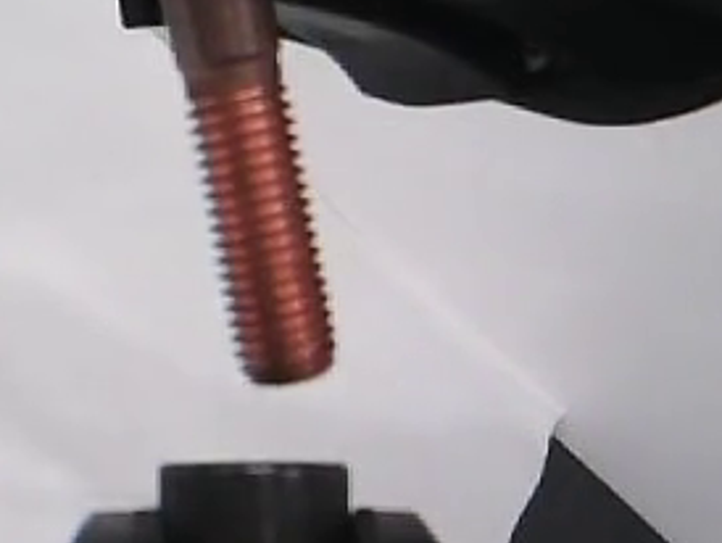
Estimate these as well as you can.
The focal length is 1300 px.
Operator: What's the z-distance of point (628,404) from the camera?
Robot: About 822 millimetres
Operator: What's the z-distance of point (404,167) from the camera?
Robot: About 843 millimetres
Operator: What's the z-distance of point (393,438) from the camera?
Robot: About 707 millimetres
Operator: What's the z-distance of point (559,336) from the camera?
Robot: About 827 millimetres
